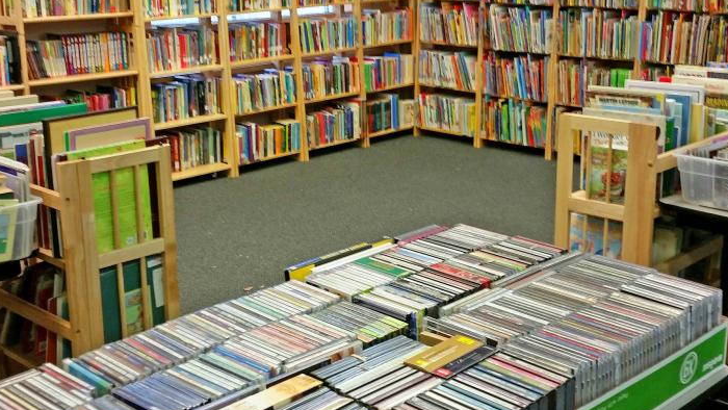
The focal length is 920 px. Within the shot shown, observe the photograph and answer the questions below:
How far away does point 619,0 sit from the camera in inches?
253

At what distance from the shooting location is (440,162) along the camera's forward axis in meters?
6.99

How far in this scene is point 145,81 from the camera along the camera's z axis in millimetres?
6211

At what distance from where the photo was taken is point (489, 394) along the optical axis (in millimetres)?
1759

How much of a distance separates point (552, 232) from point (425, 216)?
802 millimetres

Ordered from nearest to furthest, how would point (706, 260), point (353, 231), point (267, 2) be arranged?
point (706, 260) < point (353, 231) < point (267, 2)

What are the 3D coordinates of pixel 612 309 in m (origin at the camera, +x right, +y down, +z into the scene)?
(0.57, 0.24, 2.13)

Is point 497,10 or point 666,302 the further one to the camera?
point 497,10

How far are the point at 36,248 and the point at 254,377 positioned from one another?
1259 mm

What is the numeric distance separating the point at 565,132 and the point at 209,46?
13.0 feet

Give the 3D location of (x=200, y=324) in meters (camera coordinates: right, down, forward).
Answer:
(-0.37, 0.27, 2.11)

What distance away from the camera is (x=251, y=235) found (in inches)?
212

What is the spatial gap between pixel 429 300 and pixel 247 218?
3.66m

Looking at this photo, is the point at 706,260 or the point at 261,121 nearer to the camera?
the point at 706,260

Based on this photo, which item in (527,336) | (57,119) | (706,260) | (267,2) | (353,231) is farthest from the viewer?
(267,2)

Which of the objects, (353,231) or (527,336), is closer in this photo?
(527,336)

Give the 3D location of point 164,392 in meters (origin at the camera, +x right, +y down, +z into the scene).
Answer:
(-0.39, 0.36, 1.80)

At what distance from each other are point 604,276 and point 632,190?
0.74 metres

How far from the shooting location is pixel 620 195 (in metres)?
3.08

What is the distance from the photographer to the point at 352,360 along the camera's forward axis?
1922 mm

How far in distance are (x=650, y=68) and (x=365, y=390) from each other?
5326mm

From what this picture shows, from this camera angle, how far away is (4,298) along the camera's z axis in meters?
3.03

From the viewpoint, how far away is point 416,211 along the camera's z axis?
5.75 metres
